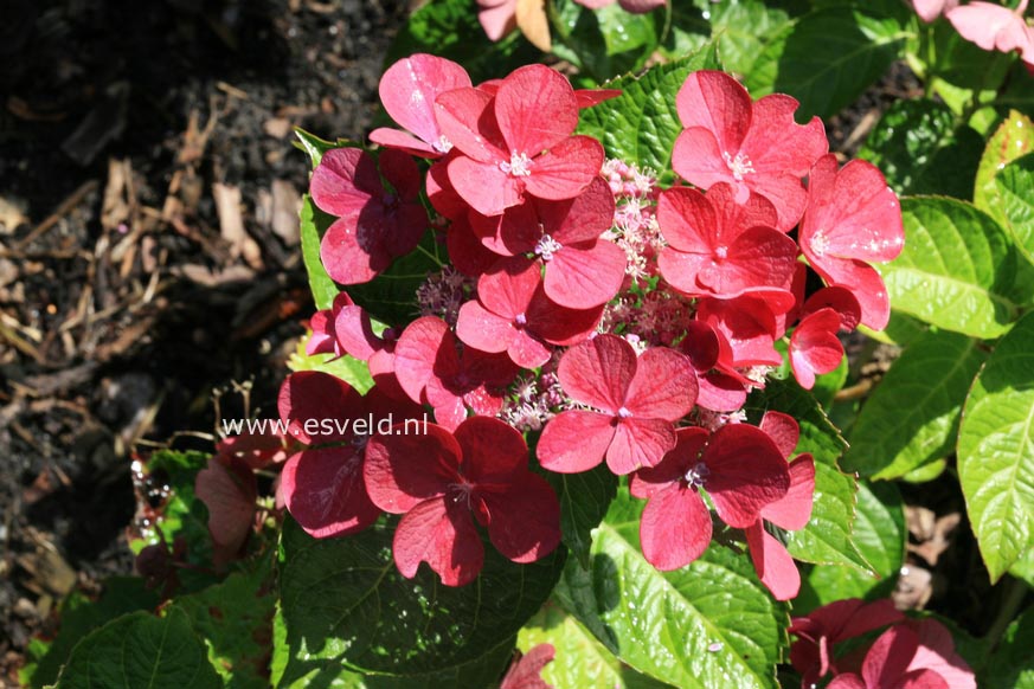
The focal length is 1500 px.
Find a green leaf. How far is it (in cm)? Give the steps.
Pixel: (396, 606)
Endpoints: (282, 604), (538, 606)
Size in the image = sqrt((538 - 282)**2 + (606 - 604)**2) = 256 px
Physical size ~ 6.5 cm
Depth = focal length * physical size / size in the image = 1500 * 6.5 / 256 = 38.1 cm
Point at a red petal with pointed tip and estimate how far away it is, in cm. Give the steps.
Pixel: (744, 474)
Endpoints: (740, 424), (747, 526)
Size in the image = sqrt((747 - 740)**2 + (526 - 424)**2) = 102 px
Physical size ~ 2.3 cm
Depth = focal length * physical size / size in the image = 1500 * 2.3 / 102 = 33.8 cm
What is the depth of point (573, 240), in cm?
34.1
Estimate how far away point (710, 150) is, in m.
0.350
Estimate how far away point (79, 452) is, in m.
0.549
